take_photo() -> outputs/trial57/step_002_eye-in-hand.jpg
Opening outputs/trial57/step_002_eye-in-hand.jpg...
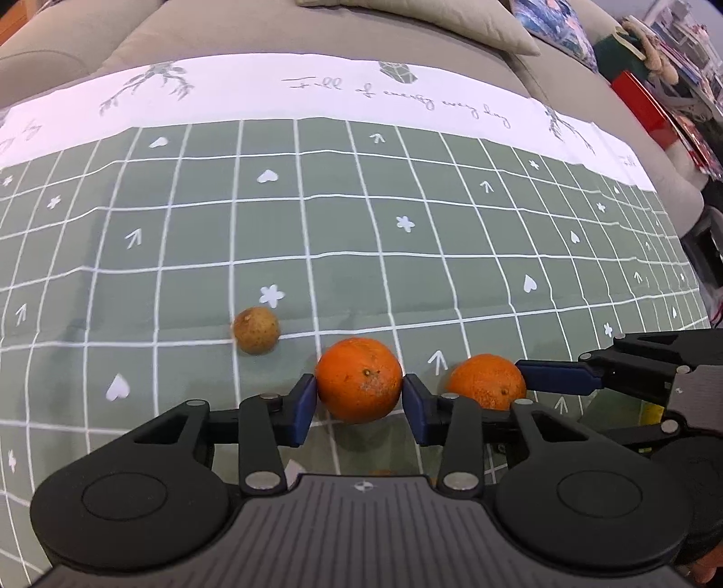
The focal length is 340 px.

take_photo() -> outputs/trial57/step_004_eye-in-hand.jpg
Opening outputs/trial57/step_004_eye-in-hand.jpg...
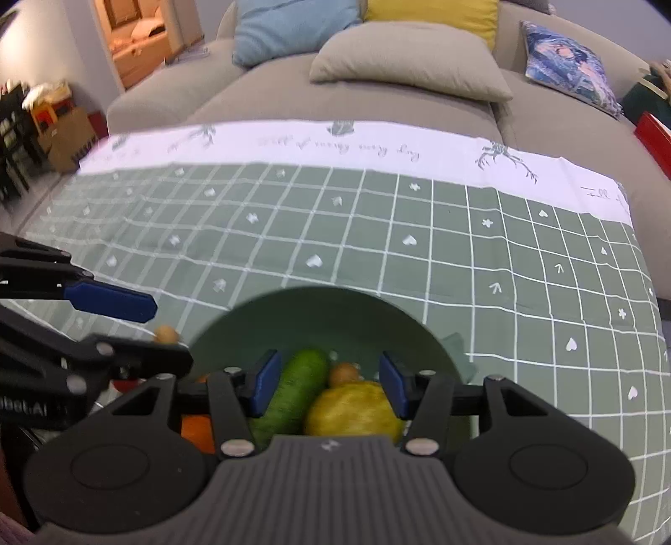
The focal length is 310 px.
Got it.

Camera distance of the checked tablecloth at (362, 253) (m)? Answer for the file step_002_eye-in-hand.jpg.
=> About 0.218 metres from the camera.
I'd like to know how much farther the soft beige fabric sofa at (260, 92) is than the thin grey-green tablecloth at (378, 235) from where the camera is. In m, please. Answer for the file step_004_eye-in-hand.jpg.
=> Just about 0.288 metres.
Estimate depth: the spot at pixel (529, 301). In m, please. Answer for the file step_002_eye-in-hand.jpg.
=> Somewhere near 0.237 metres.
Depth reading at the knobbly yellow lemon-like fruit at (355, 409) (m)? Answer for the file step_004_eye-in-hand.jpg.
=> 0.186 metres from the camera.
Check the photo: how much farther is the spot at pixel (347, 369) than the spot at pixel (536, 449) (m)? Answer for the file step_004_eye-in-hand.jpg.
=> Around 0.191 metres deeper.
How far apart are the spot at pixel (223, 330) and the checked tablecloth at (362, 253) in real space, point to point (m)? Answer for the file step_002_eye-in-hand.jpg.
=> roughly 0.099 metres
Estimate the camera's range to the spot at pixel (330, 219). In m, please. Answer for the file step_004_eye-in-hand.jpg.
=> I'd estimate 0.365 metres.
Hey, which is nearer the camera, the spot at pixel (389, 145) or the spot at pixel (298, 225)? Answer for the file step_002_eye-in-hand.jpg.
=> The spot at pixel (298, 225) is the nearer one.
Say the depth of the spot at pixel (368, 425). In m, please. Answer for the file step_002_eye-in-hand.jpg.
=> Looks like 0.175 metres.
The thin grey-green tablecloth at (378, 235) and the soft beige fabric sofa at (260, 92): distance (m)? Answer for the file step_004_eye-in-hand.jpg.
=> Looks like 0.538 metres.
